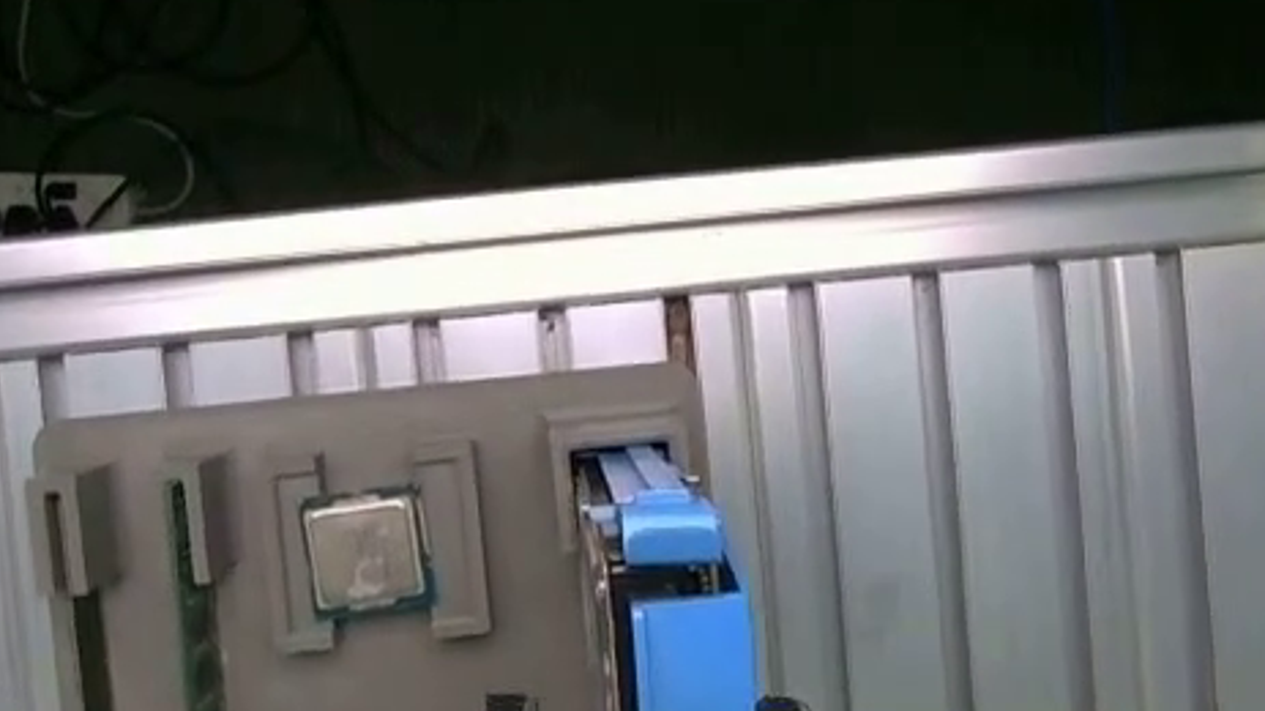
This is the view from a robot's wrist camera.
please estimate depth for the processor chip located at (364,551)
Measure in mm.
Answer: About 321 millimetres from the camera.
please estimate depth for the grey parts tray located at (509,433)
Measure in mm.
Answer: About 333 millimetres from the camera.
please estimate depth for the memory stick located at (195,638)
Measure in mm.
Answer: About 316 millimetres from the camera.
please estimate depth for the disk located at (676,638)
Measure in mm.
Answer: About 184 millimetres from the camera.
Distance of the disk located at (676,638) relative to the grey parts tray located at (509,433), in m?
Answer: I get 0.156 metres.
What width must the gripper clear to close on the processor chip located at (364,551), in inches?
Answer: I'd say 1.4 inches.
